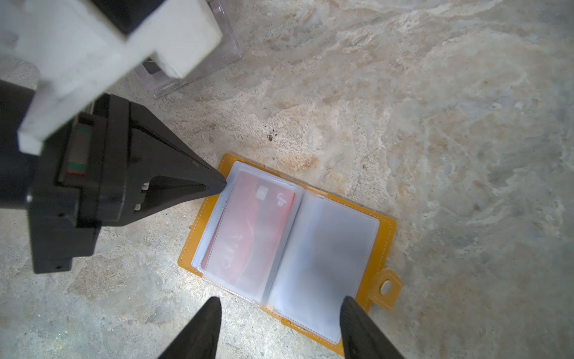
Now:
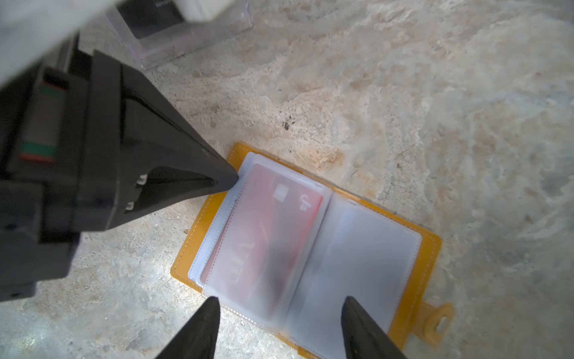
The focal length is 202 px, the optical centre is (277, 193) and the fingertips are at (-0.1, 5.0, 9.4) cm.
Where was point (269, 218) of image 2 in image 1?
[253, 214]
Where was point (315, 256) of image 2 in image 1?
[292, 243]
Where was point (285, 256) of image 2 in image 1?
[267, 244]
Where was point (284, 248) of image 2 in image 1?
[265, 237]
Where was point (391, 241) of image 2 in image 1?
[353, 226]
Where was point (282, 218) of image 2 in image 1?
[264, 213]
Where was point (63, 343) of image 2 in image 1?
[97, 319]
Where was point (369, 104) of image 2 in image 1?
[339, 116]
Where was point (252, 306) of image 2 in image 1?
[242, 285]
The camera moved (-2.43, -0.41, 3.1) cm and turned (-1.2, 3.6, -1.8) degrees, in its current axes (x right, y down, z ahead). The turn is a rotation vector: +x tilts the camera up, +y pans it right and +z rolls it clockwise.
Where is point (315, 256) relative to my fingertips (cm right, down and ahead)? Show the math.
Match in image 1: (292, 243)
Lens distortion: small
With the camera's turn undone = (292, 243) rotated by (1.2, -3.6, 1.8) degrees = (278, 239)
Shift in x = 278 - 315 = -37 px
Pixels from centre = 278 - 277 = 1 px
Depth = (focal length · move right - pixels from centre · move ahead) / shift = (202 · (-2.43) - 1 · 3.1) / (-37) = (-490.86 - 3.1) / (-37) = -493.96 / (-37) = 13.4 cm
Right of the camera ≈ 2.5 cm
Down from the camera ≈ 3.9 cm
Offset = (right, down, depth) - fingertips = (2.5, 3.9, 13.4) - (-0.1, 5.0, 9.4) = (2.6, -1.1, 4.0) cm
If I closed now, would that point be between the fingertips? no
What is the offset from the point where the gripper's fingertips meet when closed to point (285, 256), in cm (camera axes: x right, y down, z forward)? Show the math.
Match in image 1: (267, 244)
Lens distortion: small
With the camera's turn undone = (267, 244) rotated by (1.2, -3.6, 1.8) degrees = (253, 239)
Shift in x = 253 - 285 = -32 px
Pixels from centre = 253 - 277 = -24 px
Depth = (focal length · move right - pixels from centre · move ahead) / shift = (202 · (-2.43) - (-24) · 3.1) / (-32) = (-490.86 - (-74.4)) / (-32) = -416.46 / (-32) = 13.0 cm
Right of the camera ≈ 0.6 cm
Down from the camera ≈ 3.8 cm
Offset = (right, down, depth) - fingertips = (0.6, 3.8, 13.0) - (-0.1, 5.0, 9.4) = (0.7, -1.2, 3.6) cm
If I closed now, would that point be between the fingertips? no
